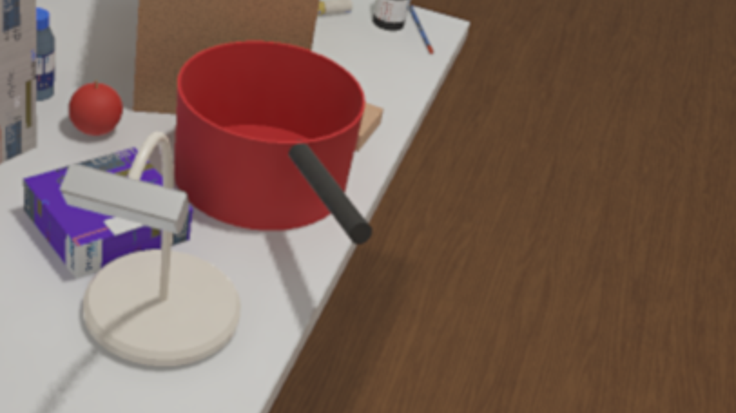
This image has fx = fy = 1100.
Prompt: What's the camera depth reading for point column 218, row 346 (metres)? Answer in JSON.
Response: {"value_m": 0.99}

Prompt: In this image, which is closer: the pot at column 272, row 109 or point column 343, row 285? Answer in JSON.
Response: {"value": "pot at column 272, row 109"}

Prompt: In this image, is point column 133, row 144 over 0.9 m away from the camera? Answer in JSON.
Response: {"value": true}

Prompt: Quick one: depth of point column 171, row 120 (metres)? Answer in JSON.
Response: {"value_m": 1.28}

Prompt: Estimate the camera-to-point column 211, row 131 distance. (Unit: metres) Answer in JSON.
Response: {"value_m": 1.09}

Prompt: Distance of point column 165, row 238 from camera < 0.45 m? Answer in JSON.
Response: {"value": false}

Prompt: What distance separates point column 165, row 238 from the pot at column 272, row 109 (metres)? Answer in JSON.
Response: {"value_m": 0.35}

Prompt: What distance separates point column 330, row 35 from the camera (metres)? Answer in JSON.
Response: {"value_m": 1.50}

